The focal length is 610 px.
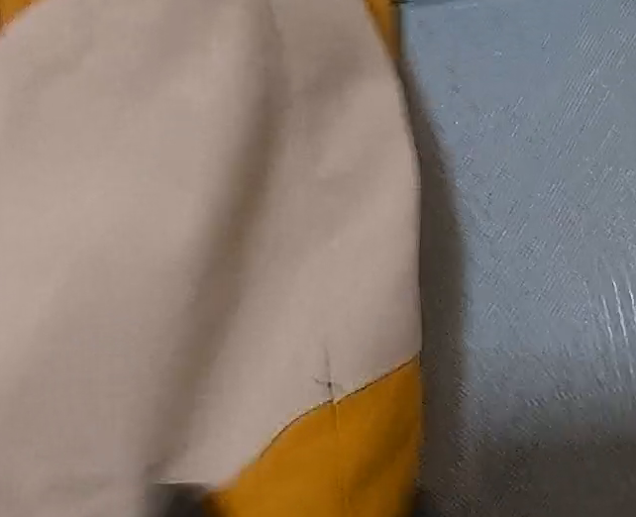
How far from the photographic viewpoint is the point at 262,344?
122mm

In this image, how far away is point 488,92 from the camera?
0.586ft

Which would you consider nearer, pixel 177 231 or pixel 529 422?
pixel 177 231

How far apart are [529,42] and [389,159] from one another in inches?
3.29

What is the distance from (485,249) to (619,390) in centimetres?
5.2

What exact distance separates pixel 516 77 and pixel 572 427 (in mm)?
105

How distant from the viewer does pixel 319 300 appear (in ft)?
0.408

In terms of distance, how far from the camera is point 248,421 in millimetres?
115

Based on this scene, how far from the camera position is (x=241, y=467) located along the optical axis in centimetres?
11.1

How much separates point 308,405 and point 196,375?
0.077 feet

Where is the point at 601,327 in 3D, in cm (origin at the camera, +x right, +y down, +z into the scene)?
(7.6, 1.6, 15.0)

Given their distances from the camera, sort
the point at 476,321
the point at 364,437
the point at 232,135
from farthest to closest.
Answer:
1. the point at 476,321
2. the point at 232,135
3. the point at 364,437

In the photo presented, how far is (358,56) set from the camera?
15.0cm

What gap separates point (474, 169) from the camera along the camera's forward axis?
0.171m

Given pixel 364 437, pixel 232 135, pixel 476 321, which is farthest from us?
pixel 476 321

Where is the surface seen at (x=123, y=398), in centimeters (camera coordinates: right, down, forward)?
(-3.9, 2.7, 11.5)

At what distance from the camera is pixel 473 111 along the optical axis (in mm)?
177

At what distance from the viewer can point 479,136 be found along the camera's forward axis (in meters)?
0.174

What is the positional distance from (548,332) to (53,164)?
0.438 feet

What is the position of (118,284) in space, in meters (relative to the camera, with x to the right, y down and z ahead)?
(-0.041, 0.005, 0.122)

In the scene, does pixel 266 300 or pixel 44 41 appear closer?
pixel 266 300

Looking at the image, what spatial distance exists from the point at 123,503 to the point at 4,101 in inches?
4.64

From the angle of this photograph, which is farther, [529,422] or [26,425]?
[529,422]
